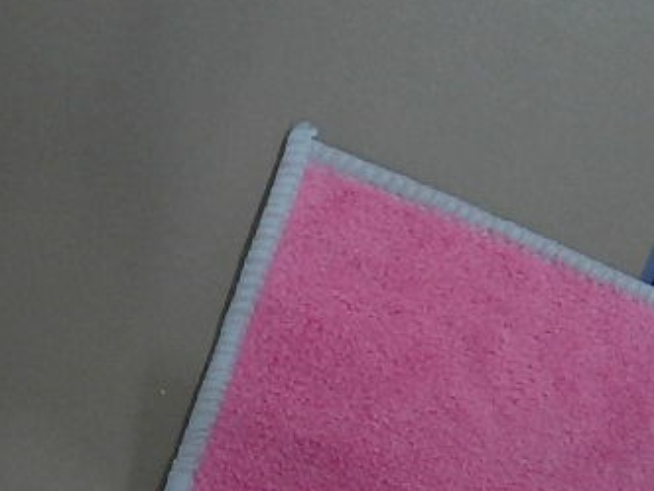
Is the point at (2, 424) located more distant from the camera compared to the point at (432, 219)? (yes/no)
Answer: No.
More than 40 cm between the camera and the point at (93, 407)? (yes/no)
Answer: No.
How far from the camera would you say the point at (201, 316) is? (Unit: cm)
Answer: 23.7 cm.
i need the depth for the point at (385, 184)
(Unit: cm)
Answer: 25.3 cm.
